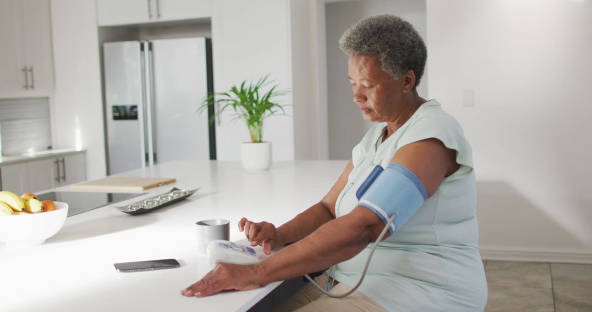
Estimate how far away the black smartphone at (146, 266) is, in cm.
123.2
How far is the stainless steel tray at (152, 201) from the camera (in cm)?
188.1
